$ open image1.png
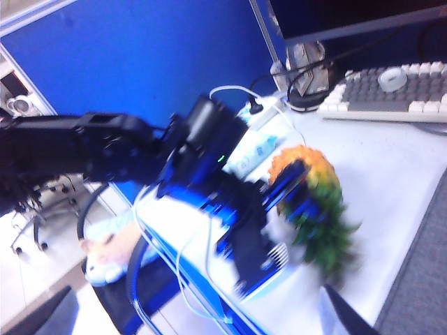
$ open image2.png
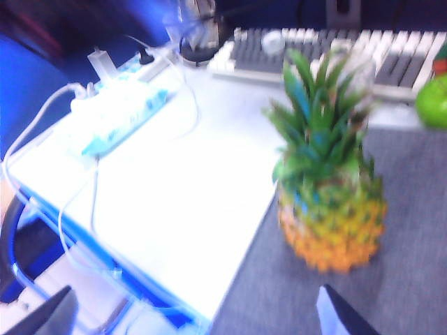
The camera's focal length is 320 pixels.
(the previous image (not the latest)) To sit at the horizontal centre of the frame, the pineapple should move left.
